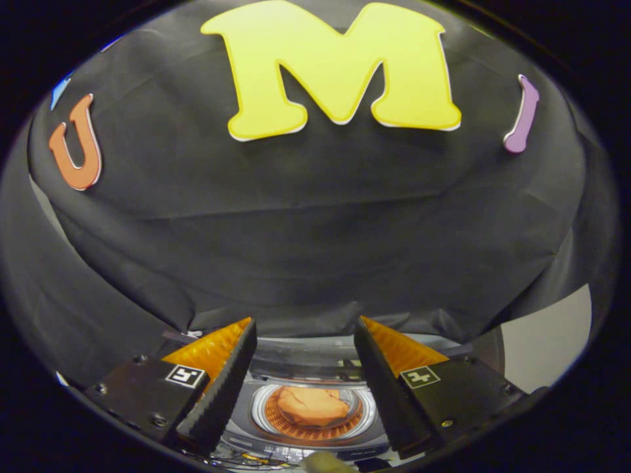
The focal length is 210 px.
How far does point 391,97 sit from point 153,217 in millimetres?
576

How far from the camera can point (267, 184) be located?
0.36m

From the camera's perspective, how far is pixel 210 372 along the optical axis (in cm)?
7.2

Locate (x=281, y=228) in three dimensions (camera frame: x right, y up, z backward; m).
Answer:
(-0.073, 0.020, -0.454)

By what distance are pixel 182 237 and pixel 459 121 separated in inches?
26.50

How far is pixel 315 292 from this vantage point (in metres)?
0.71

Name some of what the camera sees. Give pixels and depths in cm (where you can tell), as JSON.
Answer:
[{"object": "black cloth wall", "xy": [305, 230], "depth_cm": 46.2}, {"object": "clothes", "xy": [312, 405]}, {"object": "drum", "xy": [279, 416]}, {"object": "grey panel", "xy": [292, 451]}]

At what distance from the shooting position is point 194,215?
417 millimetres

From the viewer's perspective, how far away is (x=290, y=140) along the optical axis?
0.30 metres

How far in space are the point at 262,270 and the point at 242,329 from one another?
18.92 inches

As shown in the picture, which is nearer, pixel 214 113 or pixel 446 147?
pixel 214 113

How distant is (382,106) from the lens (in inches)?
9.58

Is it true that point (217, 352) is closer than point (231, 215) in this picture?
Yes

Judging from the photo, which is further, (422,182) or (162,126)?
(422,182)

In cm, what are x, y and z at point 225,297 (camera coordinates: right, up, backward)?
(-35.6, -27.7, -75.9)

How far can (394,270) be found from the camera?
2.023 ft

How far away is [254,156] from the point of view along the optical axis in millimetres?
317

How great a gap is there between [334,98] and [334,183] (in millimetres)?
173
